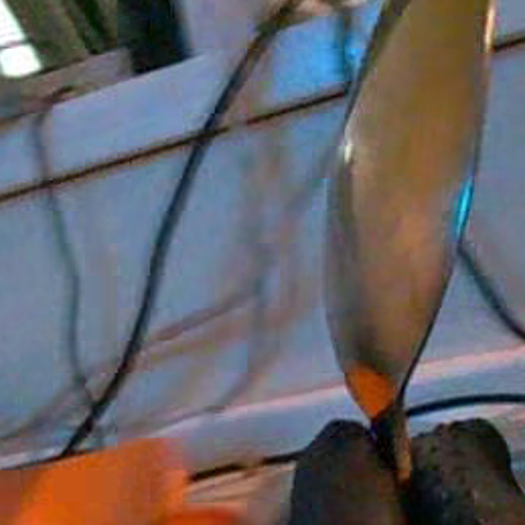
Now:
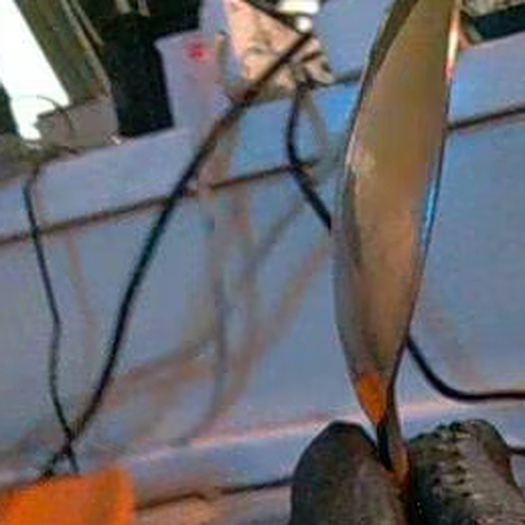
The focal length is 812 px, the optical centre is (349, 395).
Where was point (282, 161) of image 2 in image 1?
[325, 89]
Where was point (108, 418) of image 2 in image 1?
[135, 386]
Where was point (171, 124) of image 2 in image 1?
[193, 54]
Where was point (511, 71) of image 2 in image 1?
out of view
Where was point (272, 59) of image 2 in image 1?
out of view
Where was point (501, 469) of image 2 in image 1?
on the gripper
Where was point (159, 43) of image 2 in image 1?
out of view
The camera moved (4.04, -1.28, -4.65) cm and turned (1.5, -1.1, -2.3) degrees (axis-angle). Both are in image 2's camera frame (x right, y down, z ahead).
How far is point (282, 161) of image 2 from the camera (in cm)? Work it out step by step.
Same point in image 1: (325, 89)
Lens distortion: small
Without the rotation = (325, 89) rotated by (-1.5, 1.1, 2.3) degrees = (353, 113)
Disparity in x = 353 - 282 = 71 px
Pixels from centre = 353 - 349 = 4 px
Depth = (focal length * move right - pixels from centre * move ahead) / disparity = (812 * 4.04 - 4 * (-4.65)) / 71 = (3280.48 - (-18.6)) / 71 = 3299.08 / 71 = 46.5 cm
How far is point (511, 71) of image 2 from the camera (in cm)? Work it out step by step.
Same point in image 1: out of view, so can't triangulate
Depth ≈ 42.7 cm
